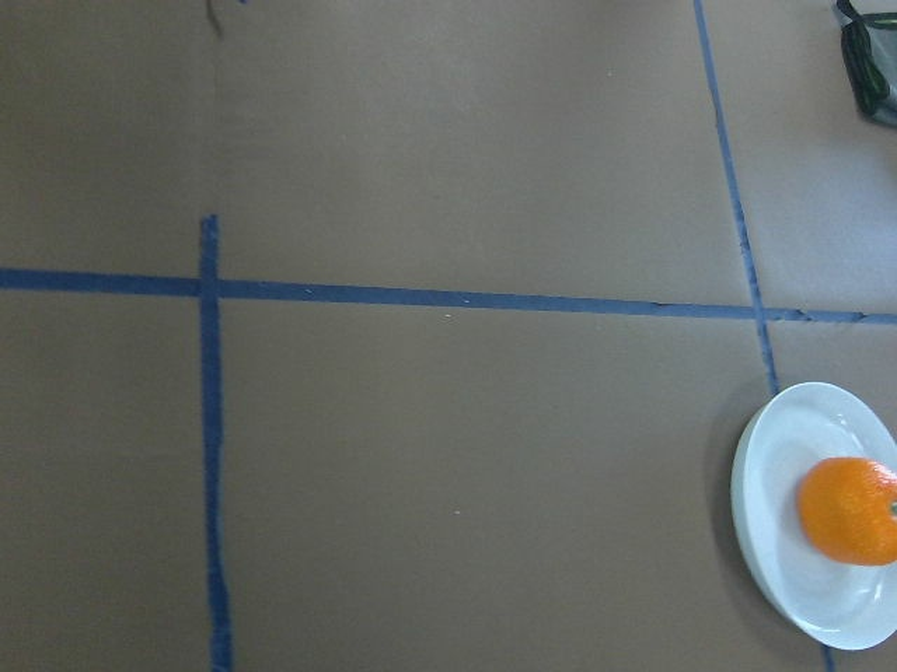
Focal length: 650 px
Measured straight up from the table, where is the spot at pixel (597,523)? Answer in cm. 0.0 centimeters
